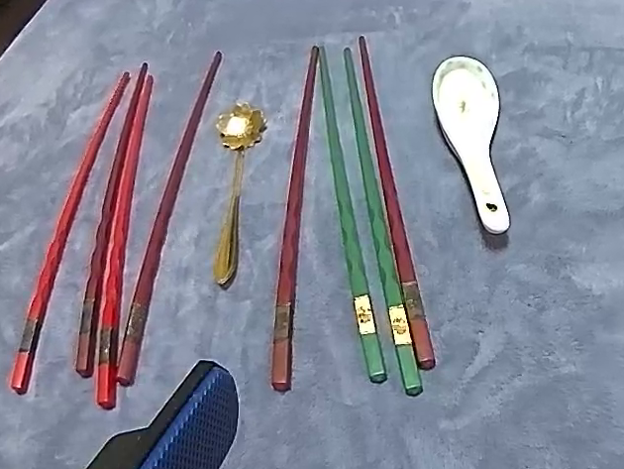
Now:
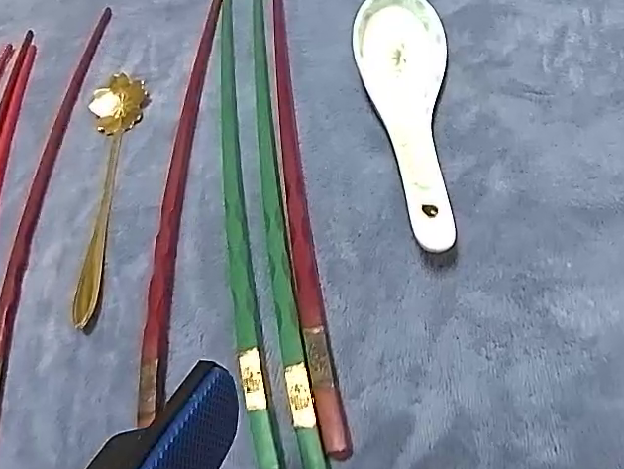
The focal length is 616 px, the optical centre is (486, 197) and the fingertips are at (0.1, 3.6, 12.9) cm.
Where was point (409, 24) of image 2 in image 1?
[471, 83]
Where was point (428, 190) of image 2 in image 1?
[490, 194]
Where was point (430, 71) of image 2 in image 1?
[486, 118]
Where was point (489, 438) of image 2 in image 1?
[529, 356]
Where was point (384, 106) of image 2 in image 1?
[455, 140]
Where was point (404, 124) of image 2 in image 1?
[470, 152]
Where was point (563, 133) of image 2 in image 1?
[580, 164]
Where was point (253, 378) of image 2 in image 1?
[365, 313]
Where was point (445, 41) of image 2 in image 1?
[497, 96]
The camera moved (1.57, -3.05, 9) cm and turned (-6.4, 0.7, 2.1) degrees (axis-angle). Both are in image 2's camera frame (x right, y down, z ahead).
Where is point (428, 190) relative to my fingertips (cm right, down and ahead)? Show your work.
In image 1: (490, 194)
Lens distortion: small
Without the rotation = (490, 194) rotated by (6.4, -0.7, -2.1) degrees = (481, 125)
Shift in y = 125 - 190 = -65 px
Pixels from centre = 125 - 197 = -72 px
Depth = (focal length · move down - pixels from centre · move ahead) / shift = (616 · (-3.05) - (-72) · 9) / (-65) = (-1878.8 - (-648)) / (-65) = -1230.8 / (-65) = 18.9 cm
Right of the camera = (x - centre x) · depth / focal length = (428 - 486) · 18.9 / 616 = -1.8 cm
Down from the camera = (y - centre y) · depth / focal length = (190 - 197) · 18.9 / 616 = -0.2 cm
From the fingertips = (right, down, depth) - fingertips = (-1.8, -0.2, 18.9) - (0.1, 3.6, 12.9) = (-1.9, -3.8, 6.0) cm
Would the fingertips close on that exact spot? no
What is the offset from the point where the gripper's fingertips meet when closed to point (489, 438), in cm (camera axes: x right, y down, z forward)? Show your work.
In image 1: (529, 356)
Lens distortion: large, but it mostly cancels out here
Without the rotation = (529, 356) rotated by (6.4, -0.7, -2.1) degrees = (525, 283)
Shift in y = 283 - 438 = -155 px
Pixels from centre = 283 - 197 = 86 px
Depth = (focal length · move down - pixels from centre · move ahead) / shift = (616 · (-3.05) - 86 · 9) / (-155) = (-1878.8 - 774) / (-155) = -2652.8 / (-155) = 17.1 cm
Right of the camera ≈ 0.1 cm
Down from the camera ≈ 7.1 cm
From the fingertips = (right, down, depth) - fingertips = (0.1, 7.1, 17.1) - (0.1, 3.6, 12.9) = (0.0, 3.5, 4.2) cm
Would the fingertips close on that exact spot? no
